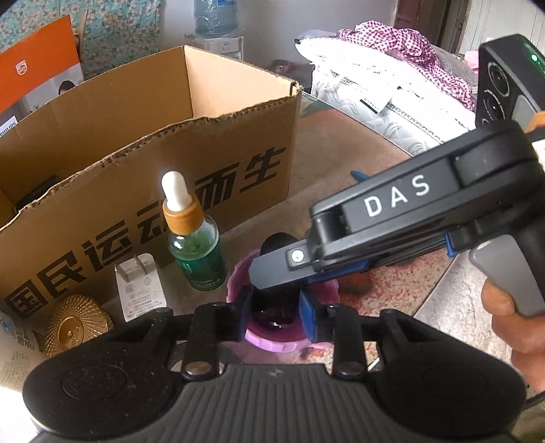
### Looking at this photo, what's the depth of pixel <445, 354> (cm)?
I'd say 5.6 cm.

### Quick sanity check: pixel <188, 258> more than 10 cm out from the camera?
Yes

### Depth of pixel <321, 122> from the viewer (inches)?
Estimated at 13.8 in.

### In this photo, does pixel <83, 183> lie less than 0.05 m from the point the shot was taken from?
No

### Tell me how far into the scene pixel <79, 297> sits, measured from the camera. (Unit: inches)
5.1 in from the camera.

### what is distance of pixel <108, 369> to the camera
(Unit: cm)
I'd estimate 5.0 cm.

